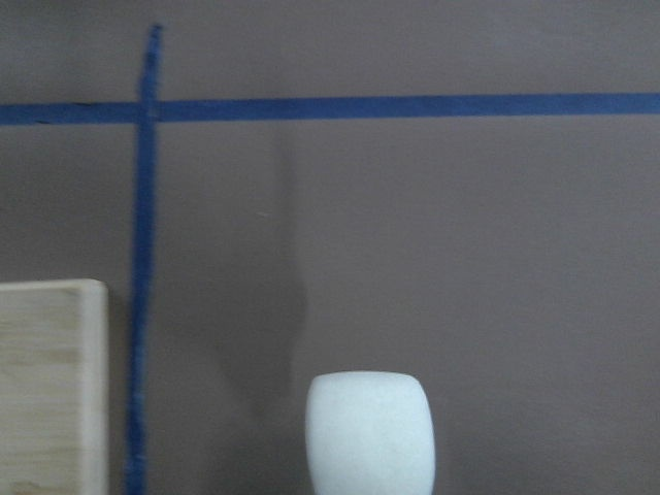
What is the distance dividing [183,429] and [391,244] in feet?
0.426

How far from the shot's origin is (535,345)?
0.229 metres

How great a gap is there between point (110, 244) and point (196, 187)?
0.158 ft

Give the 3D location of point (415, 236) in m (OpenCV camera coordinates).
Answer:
(0.040, -0.006, 0.226)

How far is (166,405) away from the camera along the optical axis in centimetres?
22.3

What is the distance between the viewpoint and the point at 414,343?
0.226m

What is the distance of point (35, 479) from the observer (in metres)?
0.211

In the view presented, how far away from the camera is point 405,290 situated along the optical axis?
0.741 feet

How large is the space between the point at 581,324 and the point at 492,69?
0.130m

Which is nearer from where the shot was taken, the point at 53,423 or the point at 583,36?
the point at 53,423

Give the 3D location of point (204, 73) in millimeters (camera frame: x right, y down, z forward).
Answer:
(-59, -83, 225)

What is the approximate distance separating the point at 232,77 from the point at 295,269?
0.311ft

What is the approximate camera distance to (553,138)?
0.759 ft

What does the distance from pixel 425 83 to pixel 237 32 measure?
0.302ft

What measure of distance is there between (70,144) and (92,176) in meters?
0.018

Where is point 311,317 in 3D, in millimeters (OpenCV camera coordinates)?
(-9, 31, 224)

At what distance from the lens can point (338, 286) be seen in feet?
0.737

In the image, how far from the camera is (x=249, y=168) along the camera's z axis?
0.729ft

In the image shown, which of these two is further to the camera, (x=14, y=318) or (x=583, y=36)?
(x=583, y=36)

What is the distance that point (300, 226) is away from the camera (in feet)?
0.731
